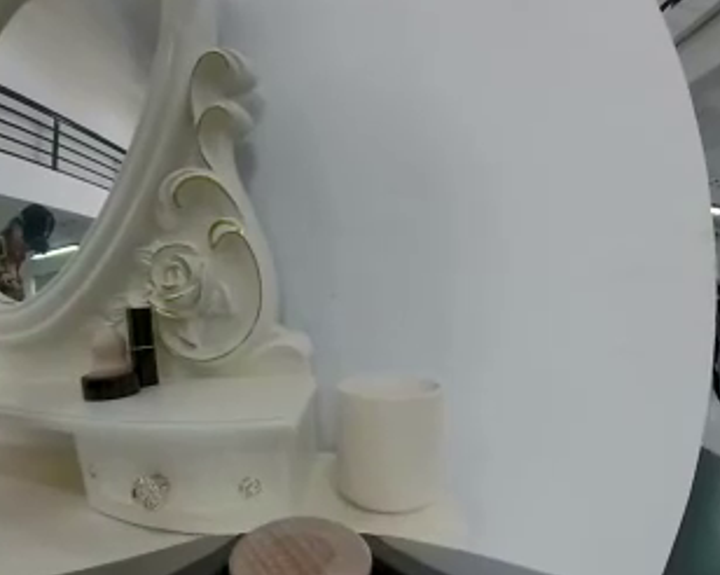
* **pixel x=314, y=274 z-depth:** 13.2 inches
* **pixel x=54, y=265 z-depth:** 13.9 inches
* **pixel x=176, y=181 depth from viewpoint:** 12.2 inches
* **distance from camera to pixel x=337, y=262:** 13.2 inches
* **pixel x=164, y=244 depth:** 12.2 inches
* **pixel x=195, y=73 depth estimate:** 12.2 inches
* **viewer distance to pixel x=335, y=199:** 13.3 inches
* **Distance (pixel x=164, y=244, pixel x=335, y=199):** 6.6 inches
